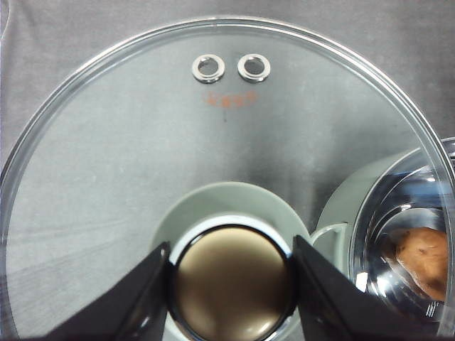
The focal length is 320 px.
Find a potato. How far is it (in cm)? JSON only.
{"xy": [421, 251], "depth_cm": 33.2}
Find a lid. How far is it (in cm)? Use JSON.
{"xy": [136, 131], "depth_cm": 44.9}
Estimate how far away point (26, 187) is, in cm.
43.2
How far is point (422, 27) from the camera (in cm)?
47.7
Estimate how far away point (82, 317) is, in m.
0.078
